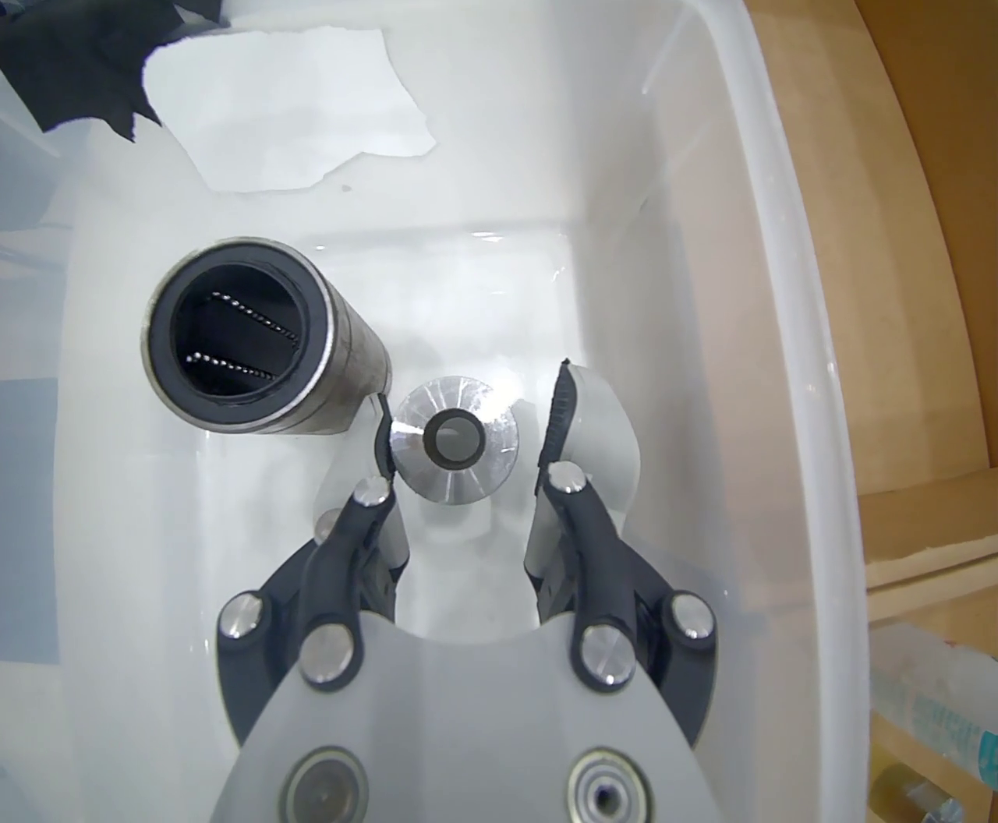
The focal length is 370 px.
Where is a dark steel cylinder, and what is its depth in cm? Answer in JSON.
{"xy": [251, 341], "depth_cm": 11.2}
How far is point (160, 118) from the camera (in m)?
0.10
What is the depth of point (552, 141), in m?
0.12
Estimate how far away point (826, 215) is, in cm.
17.3
